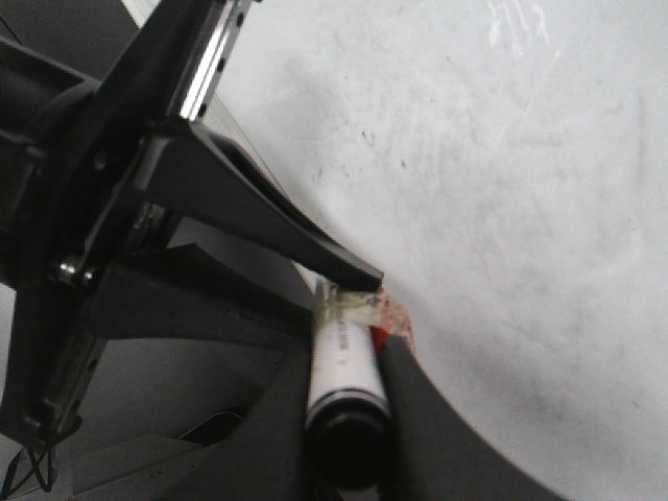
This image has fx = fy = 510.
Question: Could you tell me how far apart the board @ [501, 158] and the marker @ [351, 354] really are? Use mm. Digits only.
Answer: 121

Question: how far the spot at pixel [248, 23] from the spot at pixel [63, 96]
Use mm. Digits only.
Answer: 175

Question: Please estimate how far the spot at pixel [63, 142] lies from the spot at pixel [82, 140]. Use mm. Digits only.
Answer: 6

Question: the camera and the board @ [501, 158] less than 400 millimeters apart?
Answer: yes

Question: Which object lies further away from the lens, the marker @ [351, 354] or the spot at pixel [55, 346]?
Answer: spot at pixel [55, 346]

